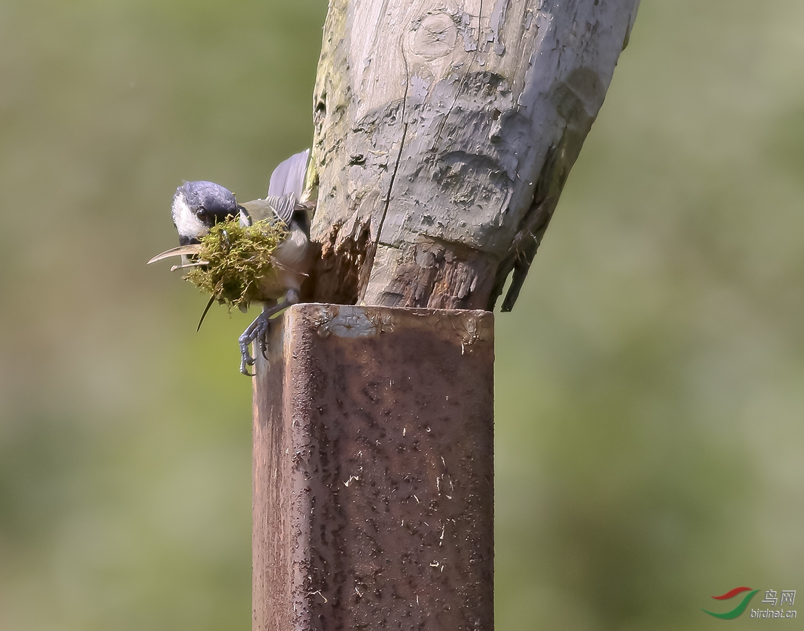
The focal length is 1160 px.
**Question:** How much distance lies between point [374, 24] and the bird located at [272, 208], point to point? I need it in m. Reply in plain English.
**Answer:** Straight-line distance, point [374, 24] to the bird located at [272, 208]: 0.083 m.

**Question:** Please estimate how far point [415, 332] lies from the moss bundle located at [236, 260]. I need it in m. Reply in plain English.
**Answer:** Measured point to point, point [415, 332] and the moss bundle located at [236, 260] are 0.075 m apart.

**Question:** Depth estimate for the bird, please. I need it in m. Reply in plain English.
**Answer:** From where the picture was taken, the bird is about 0.461 m away.

